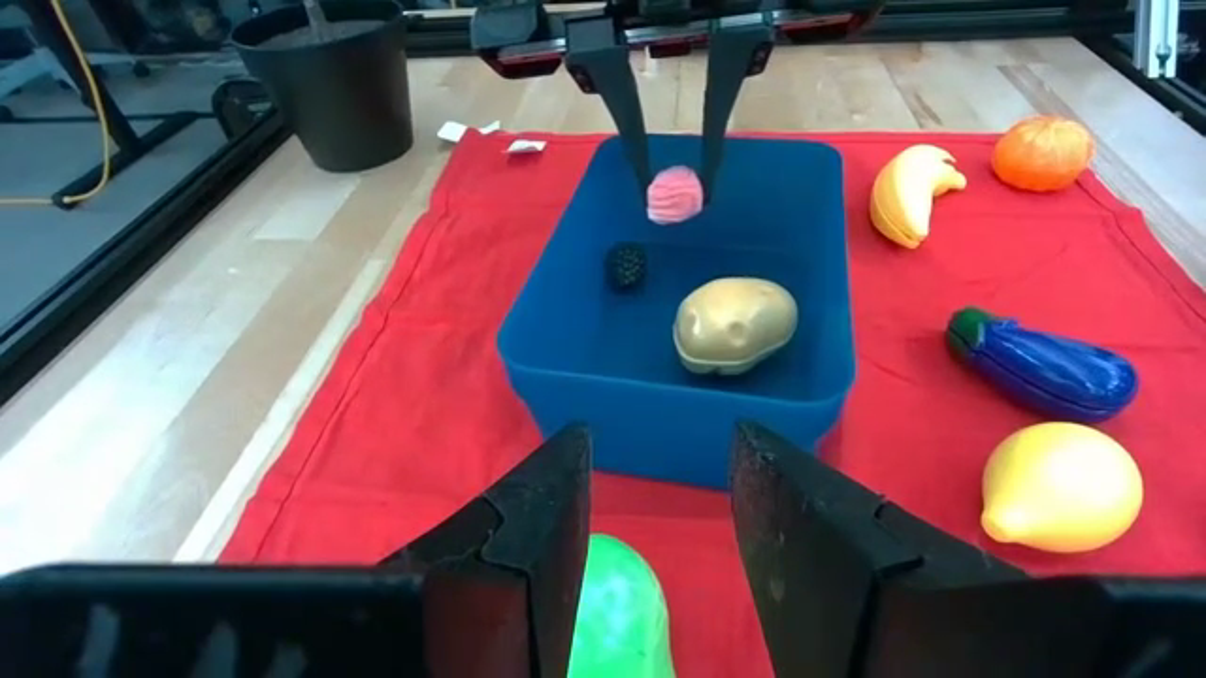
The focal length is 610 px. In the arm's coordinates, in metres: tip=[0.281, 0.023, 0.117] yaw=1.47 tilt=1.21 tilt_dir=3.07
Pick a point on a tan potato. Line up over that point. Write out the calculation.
Tan potato: at (735, 321)
Where the gripper would land: (666, 657)
Error right in the picture ≈ 0.040 m
Error up in the picture ≈ 0.141 m
Picture right, in the arm's axes = (cos(yaw), sin(yaw)) = (cos(1.47), sin(1.47)) = (0.101, 0.995)
Picture up, in the arm's axes = (-sin(yaw), cos(yaw)) = (-0.995, 0.101)
Move = error right × picture right + error up × picture up = 0.040 × (0.101, 0.995) + 0.141 × (-0.995, 0.101) = (-0.136, 0.054) m
Goal = tip + move = (0.281, 0.023) + (-0.136, 0.054) = (0.145, 0.077) m
Distance to move = √((-0.136)² + 0.054²) = 0.146 m
Lined up already (within 0.02 m)? 0.146 ≥ 0.02, so no
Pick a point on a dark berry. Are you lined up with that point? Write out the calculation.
Dark berry: at (626, 255)
Where the gripper would land: (666, 657)
Error right in the picture ≈ -0.008 m
Error up in the picture ≈ 0.217 m
Picture right, in the arm's axes = (cos(yaw), sin(yaw)) = (cos(1.47), sin(1.47)) = (0.101, 0.995)
Picture up, in the arm's axes = (-sin(yaw), cos(yaw)) = (-0.995, 0.101)
Move = error right × picture right + error up × picture up = -0.008 × (0.101, 0.995) + 0.217 × (-0.995, 0.101) = (-0.217, 0.014) m
Goal = tip + move = (0.281, 0.023) + (-0.217, 0.014) = (0.064, 0.037) m
Distance to move = √((-0.217)² + 0.014²) = 0.217 m
Lined up (within 0.02 m)? 0.217 ≥ 0.02, so no
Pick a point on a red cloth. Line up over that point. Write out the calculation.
Red cloth: at (417, 430)
Where the gripper would land: (666, 657)
Error right in the picture ≈ -0.105 m
Error up in the picture ≈ 0.113 m
Picture right, in the arm's axes = (cos(yaw), sin(yaw)) = (cos(1.47), sin(1.47)) = (0.101, 0.995)
Picture up, in the arm's axes = (-sin(yaw), cos(yaw)) = (-0.995, 0.101)
Move = error right × picture right + error up × picture up = -0.105 × (0.101, 0.995) + 0.113 × (-0.995, 0.101) = (-0.123, -0.093) m
Goal = tip + move = (0.281, 0.023) + (-0.123, -0.093) = (0.158, -0.070) m
Distance to move = √((-0.123)² + (-0.093)²) = 0.154 m
Lined up already (within 0.02 m)? 0.154 ≥ 0.02, so no
